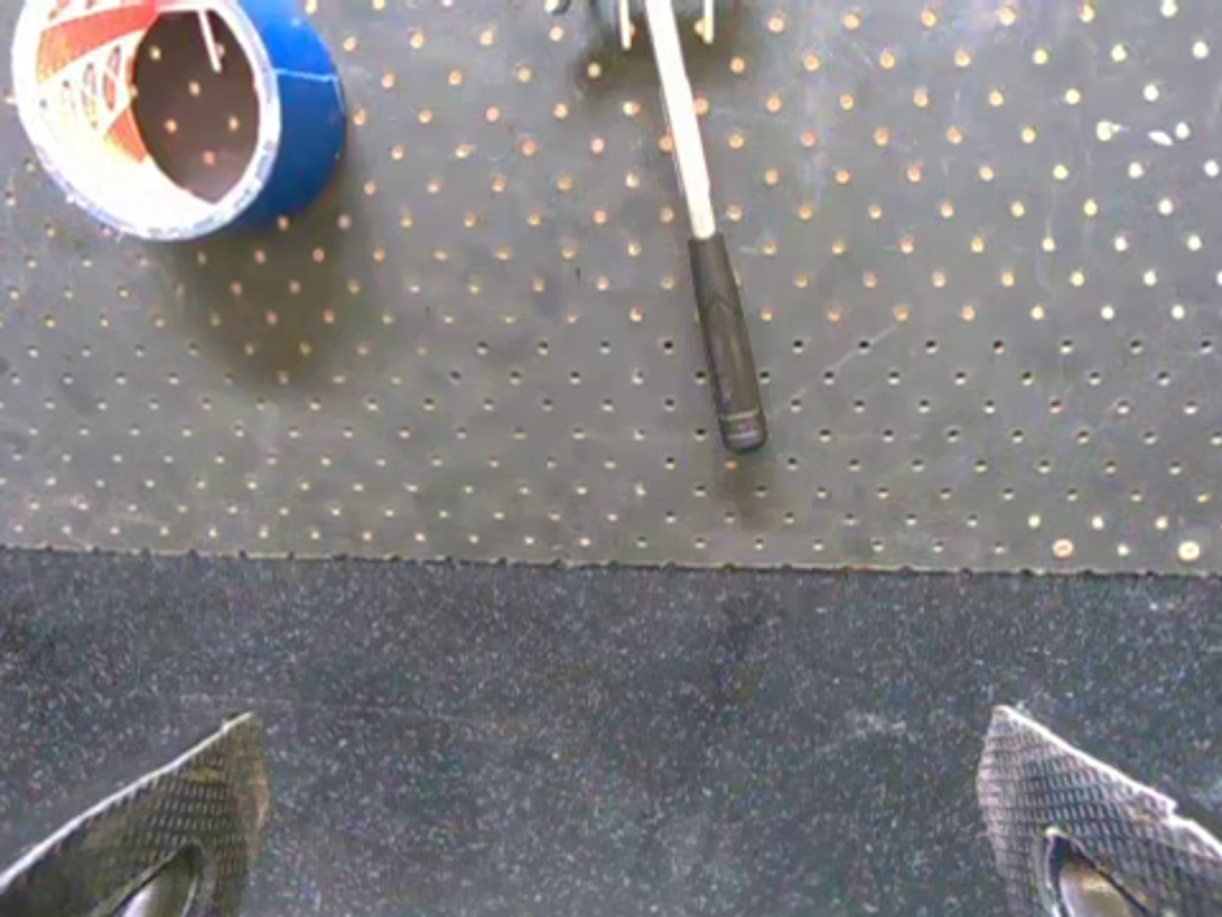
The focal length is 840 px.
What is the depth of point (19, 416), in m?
0.385
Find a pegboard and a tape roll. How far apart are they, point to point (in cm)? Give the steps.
Pegboard: pixel (1078, 205), depth ≈ 29.8 cm
Tape roll: pixel (174, 90), depth ≈ 31.4 cm
Gap across the image ≈ 33.7 cm
Depth gap = 31.4 − 29.8 = 1.6 cm
Total distance = √(gap across the image² + depth gap²) = √(33.7² + 1.6²) = 33.7 cm
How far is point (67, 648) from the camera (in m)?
0.351
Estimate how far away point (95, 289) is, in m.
0.354
